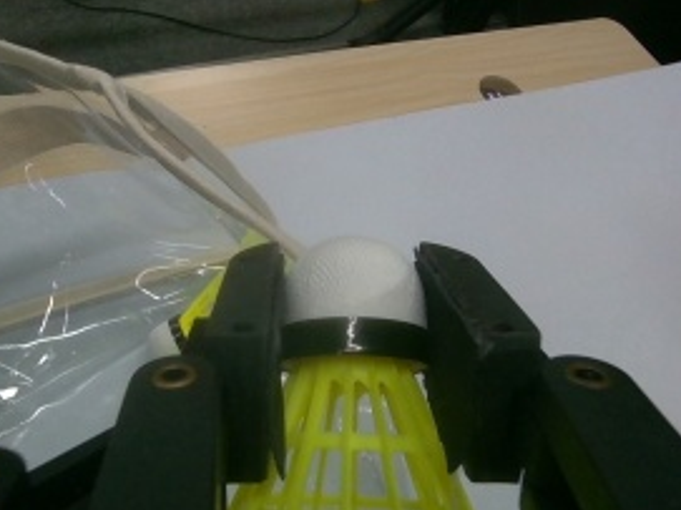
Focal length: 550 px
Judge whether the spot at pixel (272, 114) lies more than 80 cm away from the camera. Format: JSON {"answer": false}
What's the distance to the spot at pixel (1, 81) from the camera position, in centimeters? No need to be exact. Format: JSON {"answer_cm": 23}
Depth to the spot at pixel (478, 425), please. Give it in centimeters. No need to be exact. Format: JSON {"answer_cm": 8}
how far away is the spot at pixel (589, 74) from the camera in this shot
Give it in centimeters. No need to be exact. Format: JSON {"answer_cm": 62}
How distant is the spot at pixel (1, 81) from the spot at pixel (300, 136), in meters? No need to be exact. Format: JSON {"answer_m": 0.23}
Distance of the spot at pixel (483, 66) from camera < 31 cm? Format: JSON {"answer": false}
